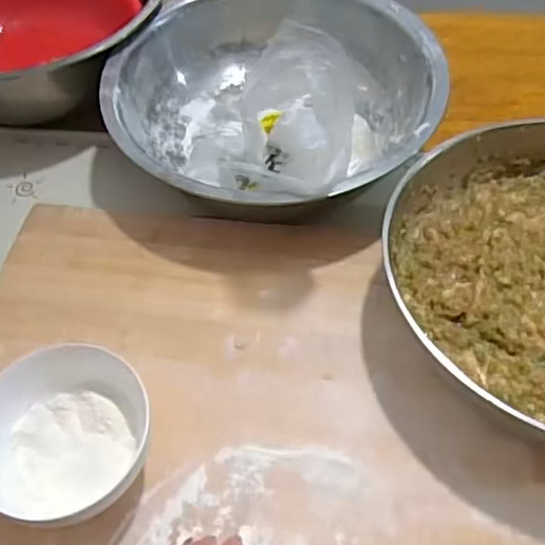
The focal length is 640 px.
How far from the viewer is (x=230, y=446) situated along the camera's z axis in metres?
0.496

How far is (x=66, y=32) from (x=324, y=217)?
1.592 feet

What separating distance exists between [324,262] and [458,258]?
4.68 inches

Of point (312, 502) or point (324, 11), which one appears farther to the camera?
point (324, 11)

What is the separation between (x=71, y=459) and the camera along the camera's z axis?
490mm

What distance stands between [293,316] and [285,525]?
176 millimetres

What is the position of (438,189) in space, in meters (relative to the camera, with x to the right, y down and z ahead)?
(0.153, -0.077, 0.602)

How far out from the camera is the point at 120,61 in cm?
66.1

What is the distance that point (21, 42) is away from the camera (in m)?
0.825

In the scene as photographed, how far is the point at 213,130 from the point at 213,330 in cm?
27.8

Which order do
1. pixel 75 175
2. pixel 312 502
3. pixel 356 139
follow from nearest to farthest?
1. pixel 312 502
2. pixel 356 139
3. pixel 75 175

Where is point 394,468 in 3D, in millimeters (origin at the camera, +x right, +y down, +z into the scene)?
(90, 145, 487)

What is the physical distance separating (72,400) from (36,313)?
10.7 cm

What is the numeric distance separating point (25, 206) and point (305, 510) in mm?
432

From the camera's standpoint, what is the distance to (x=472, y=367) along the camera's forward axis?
0.501m

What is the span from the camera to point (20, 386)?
471 mm

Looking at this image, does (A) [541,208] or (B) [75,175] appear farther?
(B) [75,175]

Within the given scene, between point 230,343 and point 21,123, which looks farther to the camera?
point 21,123

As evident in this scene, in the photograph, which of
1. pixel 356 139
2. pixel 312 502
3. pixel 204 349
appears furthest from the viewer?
pixel 356 139

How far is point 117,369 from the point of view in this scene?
489mm

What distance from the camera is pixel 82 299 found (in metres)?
0.582

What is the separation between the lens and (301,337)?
0.556 metres

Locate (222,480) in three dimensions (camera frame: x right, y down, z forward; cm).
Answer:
(-3.8, 15.5, 48.3)
